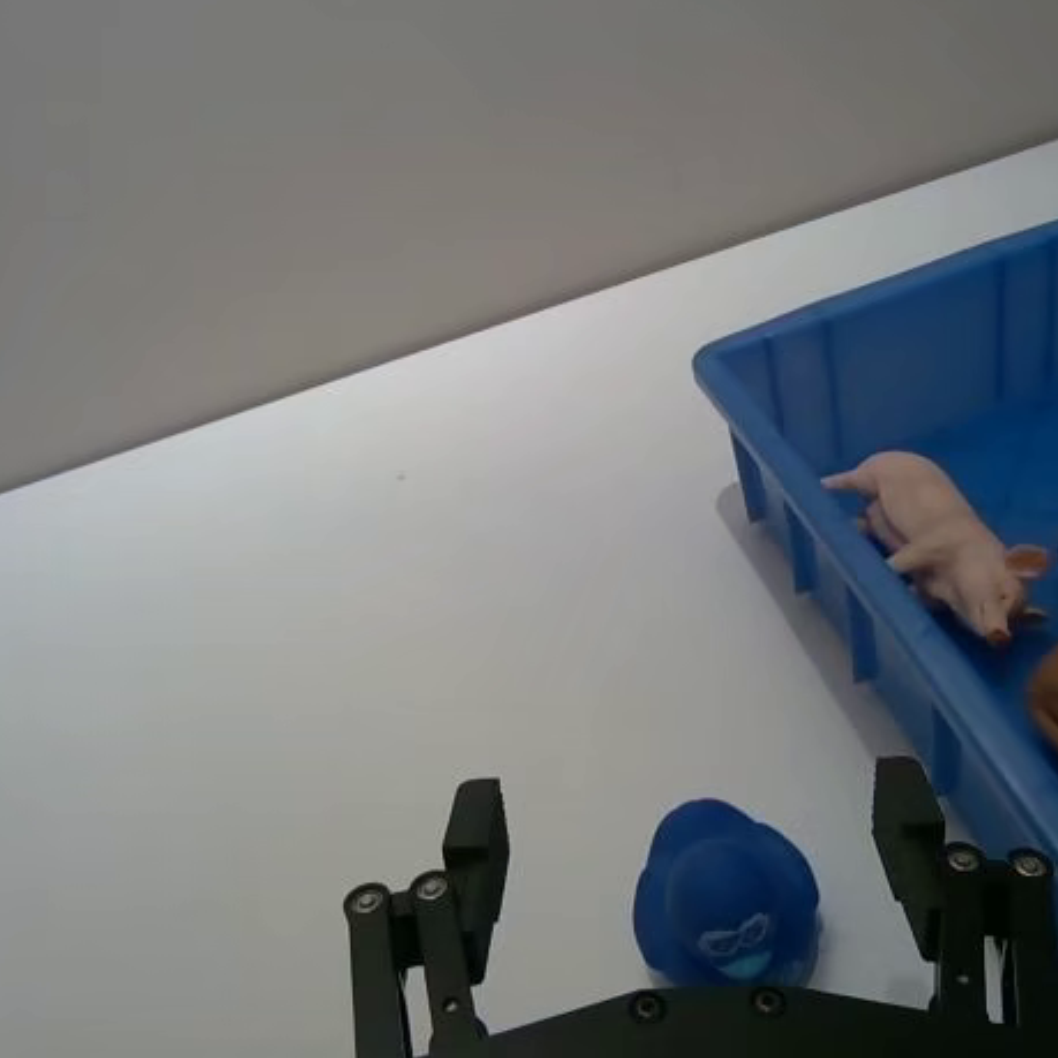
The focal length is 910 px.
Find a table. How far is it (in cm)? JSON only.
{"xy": [247, 623], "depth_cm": 36.1}
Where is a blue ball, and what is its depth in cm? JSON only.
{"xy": [727, 890], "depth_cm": 20.4}
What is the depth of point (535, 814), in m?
0.274
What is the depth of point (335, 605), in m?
0.360
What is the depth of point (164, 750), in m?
0.315
